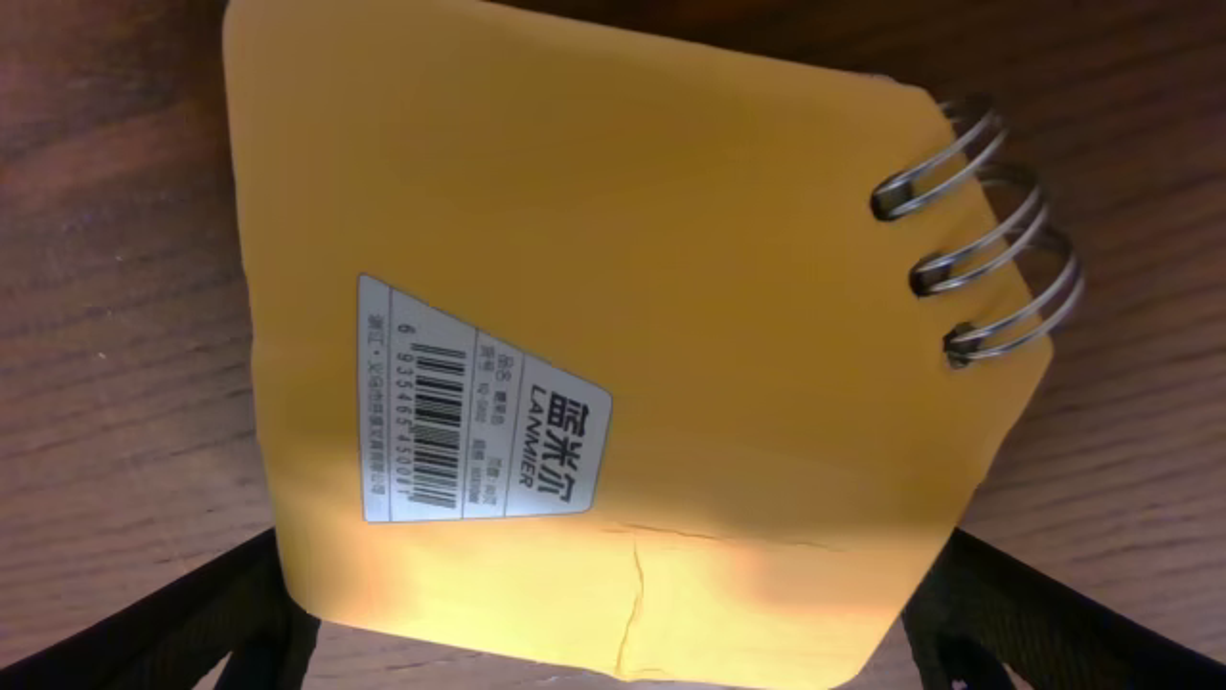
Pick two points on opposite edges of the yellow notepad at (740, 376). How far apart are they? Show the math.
Actual size ~ 7.8 cm
Edges: (249, 283), (1008, 427)
Size in pixels = sqrt((1008 - 249)**2 + (427 - 283)**2) = 773 px
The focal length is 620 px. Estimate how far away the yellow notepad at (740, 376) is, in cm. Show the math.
Distance = focal length * actual size / size in pixels = 620 * 7.8 / 773 = 6.3 cm
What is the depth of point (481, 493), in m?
0.07
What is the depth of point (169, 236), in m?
0.07
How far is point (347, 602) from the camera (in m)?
0.08
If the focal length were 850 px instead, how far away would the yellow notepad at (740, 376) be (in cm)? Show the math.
Distance = focal length * actual size / size in pixels = 850 * 7.8 / 773 = 8.6 cm
